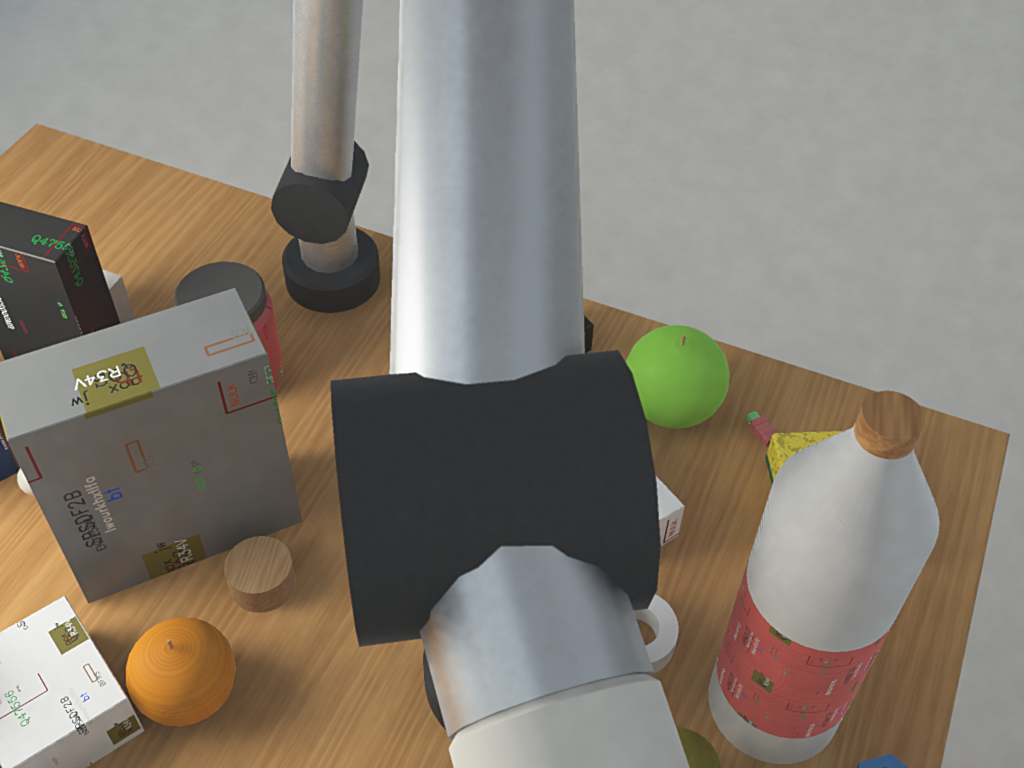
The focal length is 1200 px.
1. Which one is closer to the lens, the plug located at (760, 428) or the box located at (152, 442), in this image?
The box
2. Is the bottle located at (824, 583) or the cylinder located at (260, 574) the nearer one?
The bottle
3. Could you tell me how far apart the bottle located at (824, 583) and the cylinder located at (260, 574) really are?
0.403 m
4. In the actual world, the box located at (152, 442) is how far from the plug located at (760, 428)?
0.466 m
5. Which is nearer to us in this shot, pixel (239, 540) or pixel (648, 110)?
Pixel (239, 540)
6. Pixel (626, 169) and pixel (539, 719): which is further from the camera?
Pixel (626, 169)
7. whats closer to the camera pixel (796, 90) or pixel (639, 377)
Pixel (639, 377)
